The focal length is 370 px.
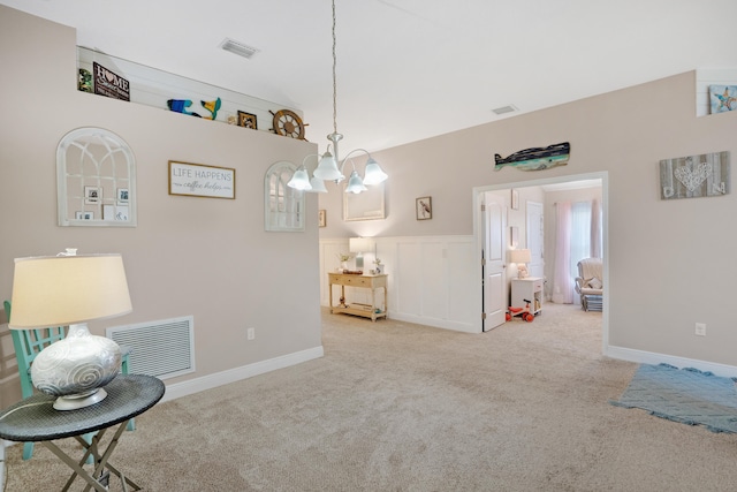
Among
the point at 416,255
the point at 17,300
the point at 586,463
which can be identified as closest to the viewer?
the point at 17,300

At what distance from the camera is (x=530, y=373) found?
3502mm

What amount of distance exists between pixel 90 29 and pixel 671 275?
17.5 feet

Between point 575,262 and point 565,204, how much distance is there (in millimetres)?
1213

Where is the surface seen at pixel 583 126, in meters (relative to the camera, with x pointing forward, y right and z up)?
(4.02, 2.36, 1.32)

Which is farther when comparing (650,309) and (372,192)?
(372,192)

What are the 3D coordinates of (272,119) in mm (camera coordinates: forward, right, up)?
(3934, -1035, 1364)

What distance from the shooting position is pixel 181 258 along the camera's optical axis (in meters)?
3.14

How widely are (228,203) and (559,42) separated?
3.12m

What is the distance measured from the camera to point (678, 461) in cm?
209

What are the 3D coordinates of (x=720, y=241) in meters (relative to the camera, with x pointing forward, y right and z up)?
(3.29, 3.16, 0.04)

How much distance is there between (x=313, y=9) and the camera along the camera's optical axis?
2432 millimetres

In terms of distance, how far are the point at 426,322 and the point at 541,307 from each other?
231 centimetres

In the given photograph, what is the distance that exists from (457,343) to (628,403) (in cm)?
197

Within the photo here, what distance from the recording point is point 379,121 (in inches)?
185

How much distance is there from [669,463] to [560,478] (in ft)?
2.29

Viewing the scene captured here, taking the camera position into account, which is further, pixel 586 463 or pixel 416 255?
pixel 416 255

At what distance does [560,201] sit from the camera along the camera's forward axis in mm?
7773

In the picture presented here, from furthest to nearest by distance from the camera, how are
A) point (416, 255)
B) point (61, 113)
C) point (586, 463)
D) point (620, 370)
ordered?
point (416, 255), point (620, 370), point (61, 113), point (586, 463)

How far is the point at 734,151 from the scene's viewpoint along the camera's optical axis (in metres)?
3.21

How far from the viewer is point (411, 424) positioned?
2.57m

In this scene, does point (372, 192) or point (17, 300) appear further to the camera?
point (372, 192)

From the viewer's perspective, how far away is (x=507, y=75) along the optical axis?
346 cm
